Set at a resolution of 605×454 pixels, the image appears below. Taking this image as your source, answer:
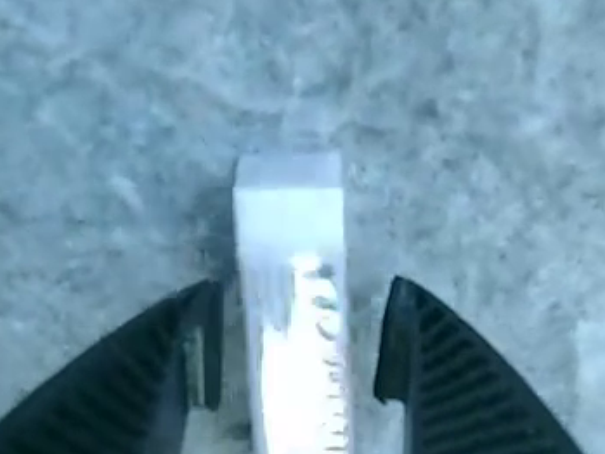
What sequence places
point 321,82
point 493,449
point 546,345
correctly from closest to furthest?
1. point 493,449
2. point 321,82
3. point 546,345

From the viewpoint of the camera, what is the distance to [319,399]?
0.408 feet

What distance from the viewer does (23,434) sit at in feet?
0.306

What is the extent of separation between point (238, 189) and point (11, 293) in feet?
0.154

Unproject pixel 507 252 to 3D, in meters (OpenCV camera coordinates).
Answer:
(0.033, 0.004, 0.128)

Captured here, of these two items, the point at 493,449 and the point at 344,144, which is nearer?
the point at 493,449

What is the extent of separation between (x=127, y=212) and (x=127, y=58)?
2.5cm

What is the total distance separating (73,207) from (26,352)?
0.030 m

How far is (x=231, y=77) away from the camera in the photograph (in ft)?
0.374

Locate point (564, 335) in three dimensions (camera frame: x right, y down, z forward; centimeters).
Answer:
(4.4, 1.8, 13.5)

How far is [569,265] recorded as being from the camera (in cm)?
12.9

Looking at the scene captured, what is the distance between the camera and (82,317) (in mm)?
133

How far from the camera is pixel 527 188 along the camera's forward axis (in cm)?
12.3

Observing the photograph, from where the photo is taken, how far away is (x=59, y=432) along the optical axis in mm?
94

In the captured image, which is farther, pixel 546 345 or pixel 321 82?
pixel 546 345

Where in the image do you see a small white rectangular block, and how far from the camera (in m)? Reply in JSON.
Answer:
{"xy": [292, 401], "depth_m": 0.125}

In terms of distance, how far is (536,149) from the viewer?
4.71 inches

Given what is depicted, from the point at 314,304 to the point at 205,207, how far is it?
2.3cm
